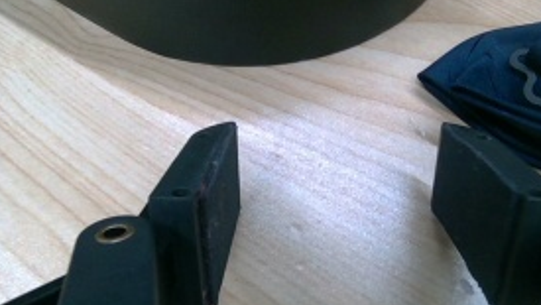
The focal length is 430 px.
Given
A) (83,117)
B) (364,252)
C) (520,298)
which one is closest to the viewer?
(520,298)

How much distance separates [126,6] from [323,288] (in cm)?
9.1

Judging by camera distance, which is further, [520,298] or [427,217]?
[427,217]

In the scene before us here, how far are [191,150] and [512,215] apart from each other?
0.190 feet

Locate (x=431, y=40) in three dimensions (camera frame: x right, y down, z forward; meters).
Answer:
(0.052, -0.036, 0.132)

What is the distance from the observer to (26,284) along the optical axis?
0.340 ft

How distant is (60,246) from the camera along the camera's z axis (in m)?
0.11

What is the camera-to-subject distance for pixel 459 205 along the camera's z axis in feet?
0.27

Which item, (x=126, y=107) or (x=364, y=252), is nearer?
(x=364, y=252)

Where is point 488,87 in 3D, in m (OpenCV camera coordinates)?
(0.057, -0.017, 0.107)

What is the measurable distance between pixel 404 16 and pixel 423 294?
0.09 meters

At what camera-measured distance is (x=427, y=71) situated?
0.387 feet

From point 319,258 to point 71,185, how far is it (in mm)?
67

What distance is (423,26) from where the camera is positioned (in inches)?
5.30

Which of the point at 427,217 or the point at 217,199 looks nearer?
the point at 217,199

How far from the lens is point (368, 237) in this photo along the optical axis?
103mm

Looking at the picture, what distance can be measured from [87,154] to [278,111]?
5.3 centimetres

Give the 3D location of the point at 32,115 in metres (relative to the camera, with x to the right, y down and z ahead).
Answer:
(-0.068, -0.011, 0.127)

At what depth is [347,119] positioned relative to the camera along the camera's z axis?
12.0 cm

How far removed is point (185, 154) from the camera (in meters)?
0.08

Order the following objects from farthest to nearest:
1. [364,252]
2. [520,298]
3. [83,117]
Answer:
1. [83,117]
2. [364,252]
3. [520,298]

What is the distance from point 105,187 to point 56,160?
1.7cm

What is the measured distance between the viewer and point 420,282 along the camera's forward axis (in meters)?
0.10
